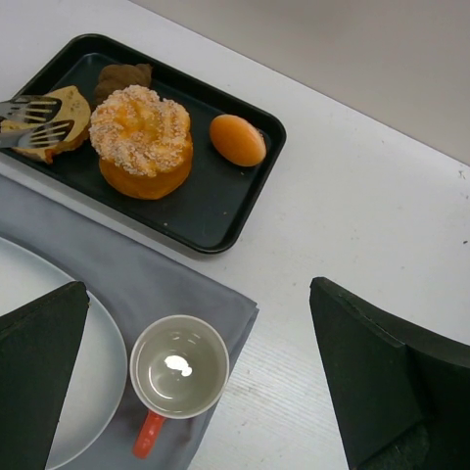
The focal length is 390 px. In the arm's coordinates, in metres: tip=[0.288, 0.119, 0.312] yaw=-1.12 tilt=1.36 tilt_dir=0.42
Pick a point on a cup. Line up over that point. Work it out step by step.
Cup: at (180, 367)
Spot straight below the gripper: (167, 374)
Error right in the image: about 0.012 m
Error up in the image: about 0.007 m
Image right, in the arm's axes = (cos(yaw), sin(yaw)) = (cos(-1.12), sin(-1.12)) = (0.436, -0.900)
Image up, in the arm's axes = (-sin(yaw), cos(yaw)) = (0.900, 0.436)
Move = error right * image right + error up * image up = 0.012 * (0.436, -0.900) + 0.007 * (0.900, 0.436) = (0.012, -0.008) m
Target = tip + move = (0.288, 0.119) + (0.012, -0.008) = (0.300, 0.111) m
Distance to move = sqrt(0.012^2 + (-0.008)^2) = 0.014 m
Lined up before the move (within 0.02 m)? 0.014 < 0.02, so yes
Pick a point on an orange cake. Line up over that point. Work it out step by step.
Orange cake: at (141, 137)
Spot straight below the gripper: (167, 374)
Error right in the image: about -0.042 m
Error up in the image: about 0.257 m
Image right, in the arm's axes = (cos(yaw), sin(yaw)) = (cos(-1.12), sin(-1.12)) = (0.436, -0.900)
Image up, in the arm's axes = (-sin(yaw), cos(yaw)) = (0.900, 0.436)
Move = error right * image right + error up * image up = -0.042 * (0.436, -0.900) + 0.257 * (0.900, 0.436) = (0.213, 0.150) m
Target = tip + move = (0.288, 0.119) + (0.213, 0.150) = (0.501, 0.269) m
Distance to move = sqrt(0.213^2 + 0.150^2) = 0.261 m
Lined up before the move (within 0.02 m)? 0.261 >= 0.02, so no
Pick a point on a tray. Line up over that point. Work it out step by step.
Tray: at (210, 201)
Spot straight below the gripper: (167, 374)
Error right in the image: about 0.047 m
Error up in the image: about 0.223 m
Image right, in the arm's axes = (cos(yaw), sin(yaw)) = (cos(-1.12), sin(-1.12)) = (0.436, -0.900)
Image up, in the arm's axes = (-sin(yaw), cos(yaw)) = (0.900, 0.436)
Move = error right * image right + error up * image up = 0.047 * (0.436, -0.900) + 0.223 * (0.900, 0.436) = (0.221, 0.055) m
Target = tip + move = (0.288, 0.119) + (0.221, 0.055) = (0.509, 0.174) m
Distance to move = sqrt(0.221^2 + 0.055^2) = 0.228 m
Lined up before the move (within 0.02 m)? 0.228 >= 0.02, so no
